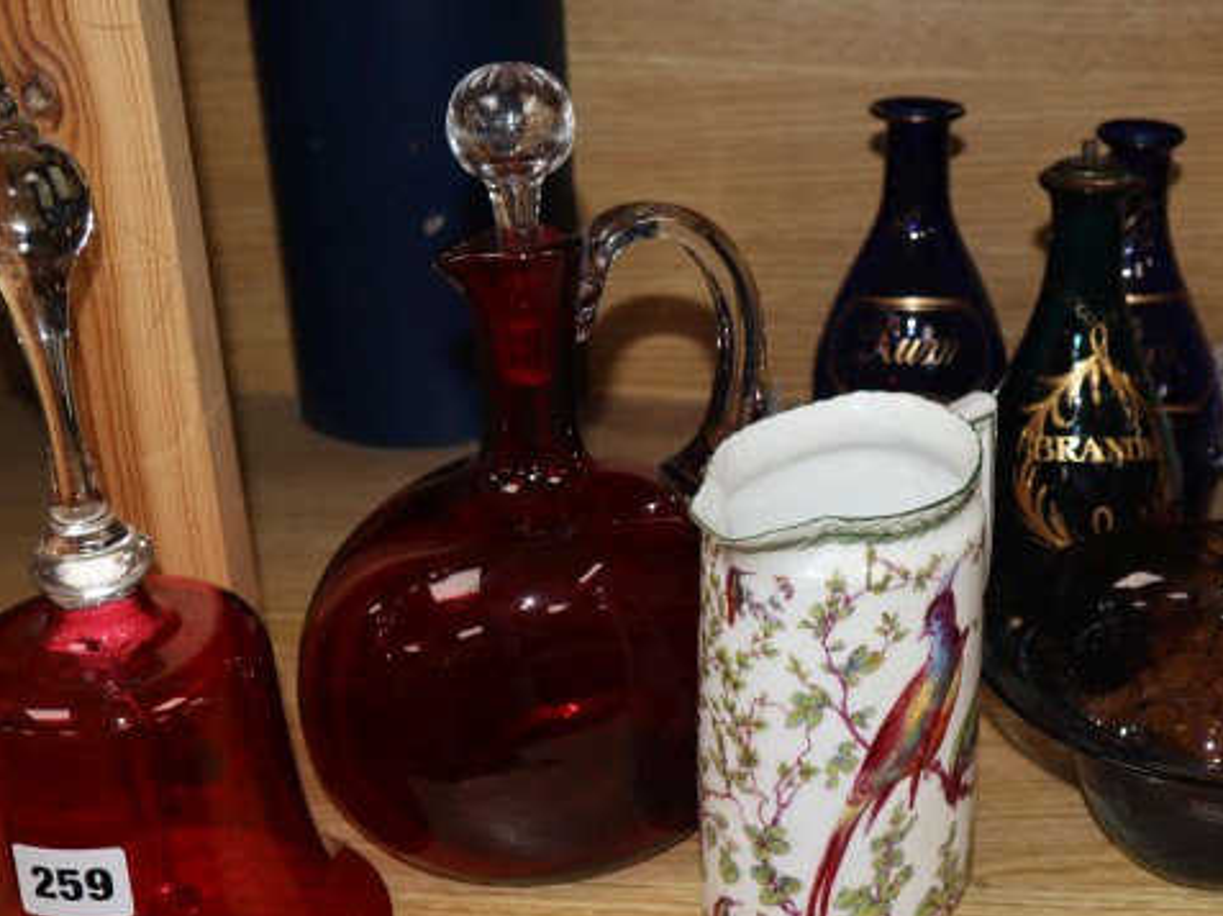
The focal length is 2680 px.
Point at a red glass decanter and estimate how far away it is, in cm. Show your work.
Position in the image: (524, 565)
Edges: (485, 881), (562, 88)
Span in the image = √((562 - 485)² + (881 - 88)²) = 797 px
Real span ≈ 26.9 cm
Depth = focal length × real span / span in the image = 2680 × 26.9 / 797 = 90.5 cm
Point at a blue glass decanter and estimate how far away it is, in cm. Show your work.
Position in the image: (1170, 309)
Edges: (1129, 119), (1206, 514)
Span in the image = √((1206 - 1129)² + (514 - 119)²) = 402 px
Real span ≈ 16.6 cm
Depth = focal length × real span / span in the image = 2680 × 16.6 / 402 = 110.7 cm
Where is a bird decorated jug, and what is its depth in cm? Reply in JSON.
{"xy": [842, 681], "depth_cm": 84.3}
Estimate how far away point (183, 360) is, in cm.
94.4
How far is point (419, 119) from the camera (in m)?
1.106
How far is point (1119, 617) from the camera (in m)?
0.957
